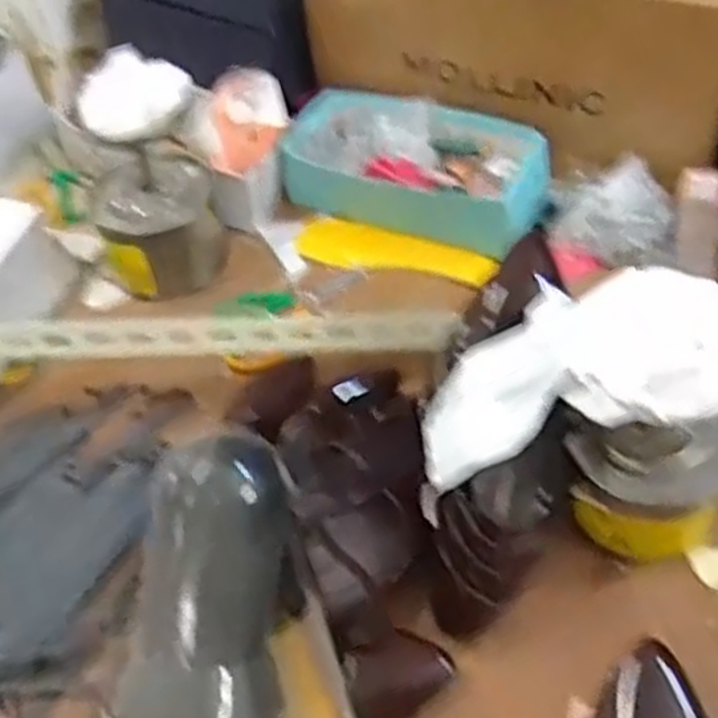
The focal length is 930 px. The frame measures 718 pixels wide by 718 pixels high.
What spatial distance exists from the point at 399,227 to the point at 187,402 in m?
0.307

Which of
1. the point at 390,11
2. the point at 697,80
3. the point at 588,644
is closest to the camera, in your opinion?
the point at 588,644

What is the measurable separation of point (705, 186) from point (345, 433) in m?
0.459

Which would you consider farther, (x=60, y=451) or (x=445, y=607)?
(x=60, y=451)

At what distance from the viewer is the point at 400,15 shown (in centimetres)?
104.2

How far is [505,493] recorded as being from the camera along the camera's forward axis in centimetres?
72.7

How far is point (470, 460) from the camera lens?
0.726 meters

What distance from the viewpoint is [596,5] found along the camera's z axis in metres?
0.939

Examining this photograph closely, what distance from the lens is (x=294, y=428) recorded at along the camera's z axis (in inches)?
33.62

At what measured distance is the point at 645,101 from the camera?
0.969 m

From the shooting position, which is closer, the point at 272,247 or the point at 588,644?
the point at 588,644

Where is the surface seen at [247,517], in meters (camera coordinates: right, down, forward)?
(-0.036, 0.050, 0.310)

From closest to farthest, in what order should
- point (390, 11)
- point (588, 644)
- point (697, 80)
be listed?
point (588, 644), point (697, 80), point (390, 11)

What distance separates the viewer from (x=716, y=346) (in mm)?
659

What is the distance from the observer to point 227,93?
104.6cm

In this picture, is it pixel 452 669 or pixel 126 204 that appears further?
pixel 126 204

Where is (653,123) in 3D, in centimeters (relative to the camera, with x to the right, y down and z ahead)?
(32.1, -25.5, 98.1)

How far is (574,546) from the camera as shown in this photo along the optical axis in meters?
0.795

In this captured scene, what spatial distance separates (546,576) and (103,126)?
0.581 metres

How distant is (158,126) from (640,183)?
1.655 feet

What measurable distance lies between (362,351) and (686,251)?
0.377 metres

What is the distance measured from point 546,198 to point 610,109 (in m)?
0.127

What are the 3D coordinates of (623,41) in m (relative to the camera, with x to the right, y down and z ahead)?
(0.279, -0.334, 0.946)
